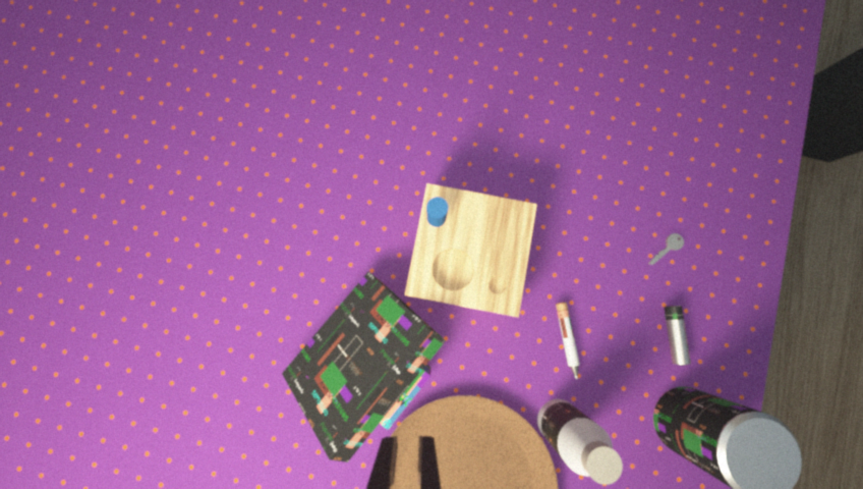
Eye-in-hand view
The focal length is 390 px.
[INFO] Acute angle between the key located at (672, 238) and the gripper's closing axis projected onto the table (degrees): 29 deg
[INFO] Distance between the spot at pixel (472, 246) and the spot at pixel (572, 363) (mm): 180 millimeters
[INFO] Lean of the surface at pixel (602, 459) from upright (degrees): 90 deg
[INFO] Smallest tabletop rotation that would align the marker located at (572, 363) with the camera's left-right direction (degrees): 81 deg
